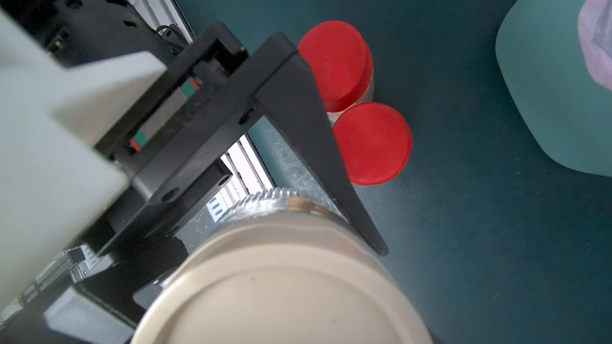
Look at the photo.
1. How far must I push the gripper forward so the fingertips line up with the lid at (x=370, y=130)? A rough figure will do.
5 in
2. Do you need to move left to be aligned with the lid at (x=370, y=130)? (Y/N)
N
